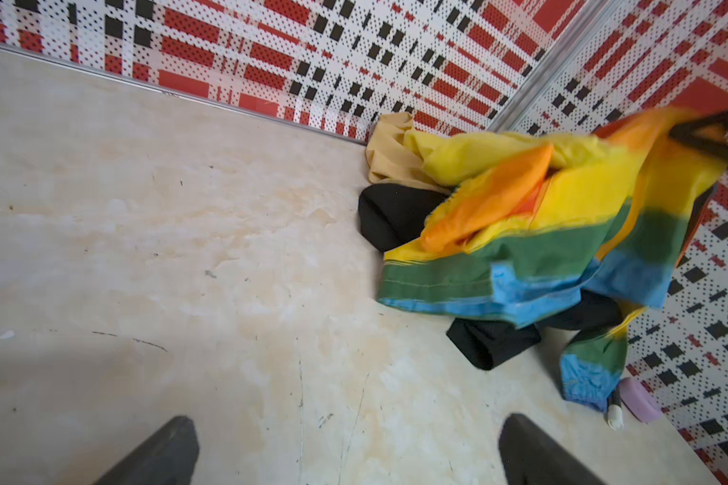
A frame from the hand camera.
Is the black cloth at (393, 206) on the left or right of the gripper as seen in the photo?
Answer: right
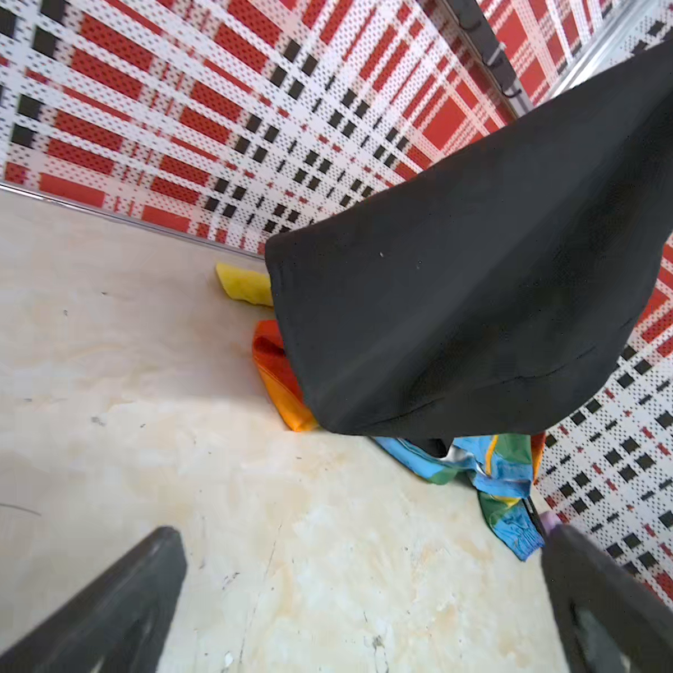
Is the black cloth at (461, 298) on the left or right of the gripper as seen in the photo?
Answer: right
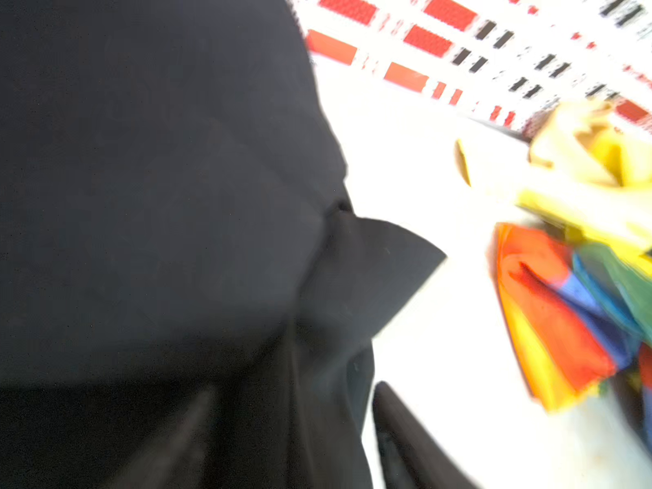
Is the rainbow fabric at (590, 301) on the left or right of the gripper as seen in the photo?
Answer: right
